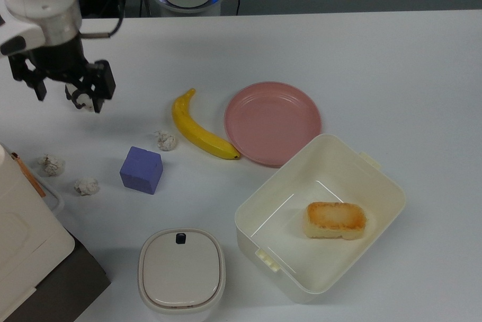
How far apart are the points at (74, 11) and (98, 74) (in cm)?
10.5
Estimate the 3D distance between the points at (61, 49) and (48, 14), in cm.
6.4
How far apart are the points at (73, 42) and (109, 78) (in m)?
0.091
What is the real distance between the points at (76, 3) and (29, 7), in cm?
6.2
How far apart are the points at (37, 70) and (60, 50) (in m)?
0.110
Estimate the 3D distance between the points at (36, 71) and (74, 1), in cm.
17.0
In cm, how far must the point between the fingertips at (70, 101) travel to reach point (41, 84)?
5.1
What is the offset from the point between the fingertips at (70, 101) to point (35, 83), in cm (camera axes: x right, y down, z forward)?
-3.8, -1.9, -4.7
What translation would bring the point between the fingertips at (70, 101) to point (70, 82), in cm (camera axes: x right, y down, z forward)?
1.9, -1.6, -6.1
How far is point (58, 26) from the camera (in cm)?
58.8
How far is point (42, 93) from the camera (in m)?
0.767
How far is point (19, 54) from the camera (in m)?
0.686
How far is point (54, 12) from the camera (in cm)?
57.1
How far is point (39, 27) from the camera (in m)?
0.577
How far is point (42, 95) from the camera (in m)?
0.766
